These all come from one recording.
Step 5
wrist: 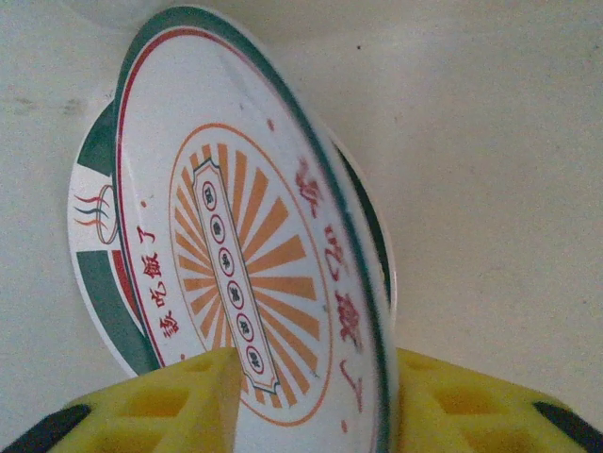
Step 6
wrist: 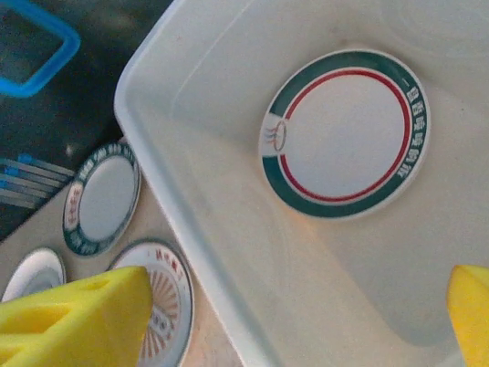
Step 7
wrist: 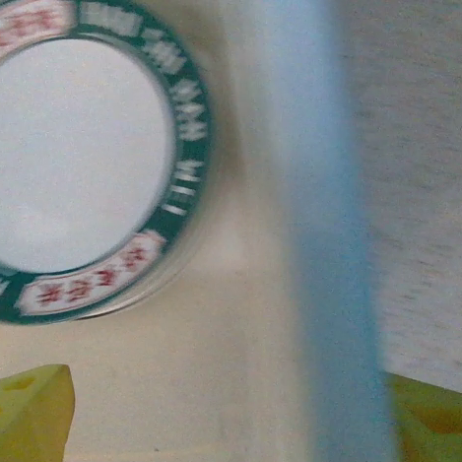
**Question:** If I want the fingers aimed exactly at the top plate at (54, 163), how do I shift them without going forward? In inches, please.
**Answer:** 3.1 left; 0.6 up

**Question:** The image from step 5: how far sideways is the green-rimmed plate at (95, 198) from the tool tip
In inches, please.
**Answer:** 4.6 left

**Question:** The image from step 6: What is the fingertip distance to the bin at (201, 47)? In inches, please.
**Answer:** 11.2

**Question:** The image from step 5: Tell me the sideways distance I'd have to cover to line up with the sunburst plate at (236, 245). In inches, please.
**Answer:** 1.1 left

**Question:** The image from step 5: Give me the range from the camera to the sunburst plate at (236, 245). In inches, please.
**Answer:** 5.7

